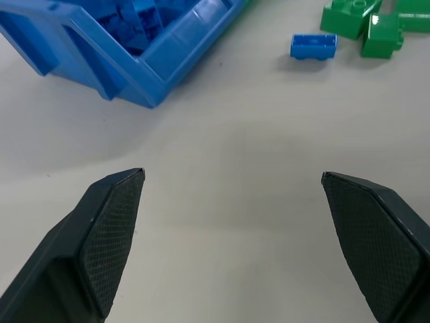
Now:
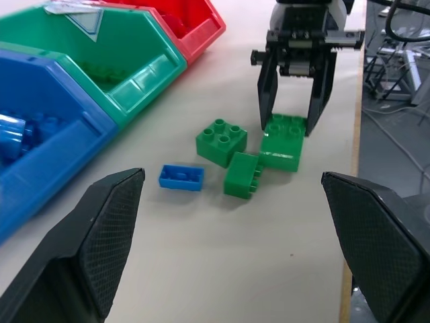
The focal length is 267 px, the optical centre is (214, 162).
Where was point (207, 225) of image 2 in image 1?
[348, 85]
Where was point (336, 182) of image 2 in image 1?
on the gripper
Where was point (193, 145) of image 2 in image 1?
[314, 21]
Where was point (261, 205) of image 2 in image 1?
[406, 65]
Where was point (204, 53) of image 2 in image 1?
out of view
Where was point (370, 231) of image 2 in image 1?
on the gripper
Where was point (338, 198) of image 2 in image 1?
on the gripper
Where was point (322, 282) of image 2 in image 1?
out of view
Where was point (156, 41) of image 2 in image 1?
out of view
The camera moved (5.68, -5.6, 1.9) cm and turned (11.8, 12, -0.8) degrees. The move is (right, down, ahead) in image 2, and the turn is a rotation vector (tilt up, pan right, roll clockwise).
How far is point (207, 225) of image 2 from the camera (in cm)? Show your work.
In image 1: (348, 85)
Lens distortion: small
Without the rotation = (348, 85) rotated by (-11.8, -12, 0.8) degrees = (281, 147)
Parallax in y = 147 - 225 = -78 px
Pixels from centre = 147 - 162 = -15 px
Depth = (focal length × move down - pixels from centre × move ahead) / parallax = (267 × (-5.6) - (-15) × 1.9) / (-78) = (-1495.2 - (-28.5)) / (-78) = -1466.7 / (-78) = 18.8 cm
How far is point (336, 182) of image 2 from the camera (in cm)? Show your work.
In image 1: it moves with the camera, so can't triangulate
Depth ≈ 9.4 cm
